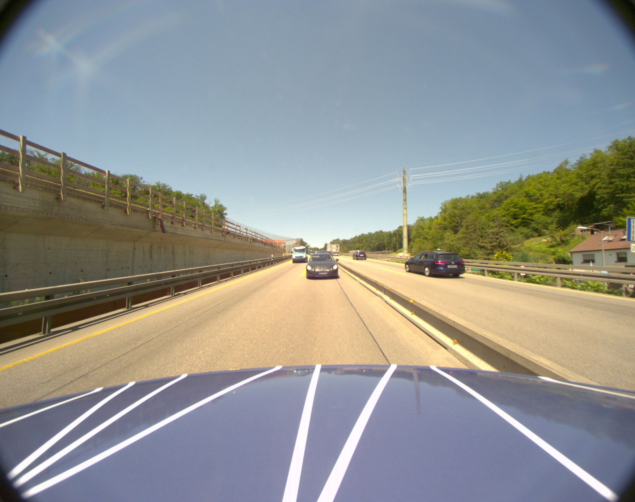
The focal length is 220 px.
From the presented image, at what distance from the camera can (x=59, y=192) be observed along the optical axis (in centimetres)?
778

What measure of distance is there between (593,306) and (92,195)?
57.6 feet

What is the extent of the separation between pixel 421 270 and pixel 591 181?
71635 millimetres

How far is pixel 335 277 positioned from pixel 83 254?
1178cm

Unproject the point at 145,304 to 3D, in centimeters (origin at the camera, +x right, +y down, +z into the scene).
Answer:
(-638, 189, 822)

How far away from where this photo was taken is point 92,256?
10.1 meters

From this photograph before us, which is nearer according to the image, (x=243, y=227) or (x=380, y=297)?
(x=380, y=297)

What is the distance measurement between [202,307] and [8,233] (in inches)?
267

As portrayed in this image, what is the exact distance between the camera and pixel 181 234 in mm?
15021

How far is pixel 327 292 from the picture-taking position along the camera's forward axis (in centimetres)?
892

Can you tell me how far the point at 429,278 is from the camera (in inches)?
499

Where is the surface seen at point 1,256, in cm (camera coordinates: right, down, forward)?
(-1020, 10, 716)

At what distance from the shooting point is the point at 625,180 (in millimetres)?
39683

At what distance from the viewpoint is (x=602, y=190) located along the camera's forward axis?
137ft

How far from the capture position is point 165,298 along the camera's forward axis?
9.25m

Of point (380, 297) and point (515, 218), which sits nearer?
point (380, 297)

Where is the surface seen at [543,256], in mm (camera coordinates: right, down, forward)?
(43919, 580, 43636)

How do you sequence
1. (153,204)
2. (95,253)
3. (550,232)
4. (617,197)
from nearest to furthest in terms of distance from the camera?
(95,253) < (153,204) < (617,197) < (550,232)

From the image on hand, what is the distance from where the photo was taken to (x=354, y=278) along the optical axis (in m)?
11.9

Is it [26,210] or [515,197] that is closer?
[26,210]

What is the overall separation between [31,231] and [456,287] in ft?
53.0

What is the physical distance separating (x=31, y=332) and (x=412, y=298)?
394 inches

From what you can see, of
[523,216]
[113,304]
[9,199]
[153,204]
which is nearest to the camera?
[113,304]
